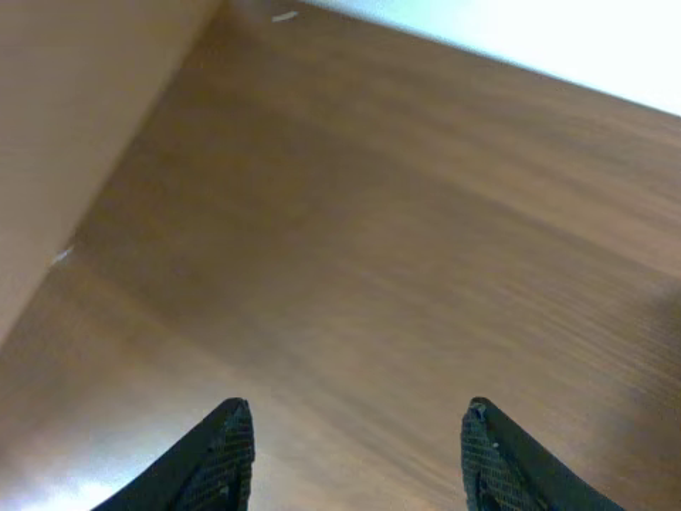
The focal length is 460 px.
In this picture, how far from the camera is the spot at <136, 351>?
It's about 0.52 metres away.
Tell me if the spot at <527, 138> is nearer to the camera than 0.31 metres.
No.
Tell me the distance from the viewpoint to the spot at <376, 383>.
Close to 0.44 metres.
Seen from the camera, which is farther off, the spot at <590, 325> or the spot at <247, 331>?
The farther one is the spot at <247, 331>.
Check if the spot at <659, 470> is closer to camera than the spot at <409, 128>.
Yes.
How much distance lies between the spot at <659, 470> and the spot at <247, 331>, point to point?
Approximately 0.39 metres.
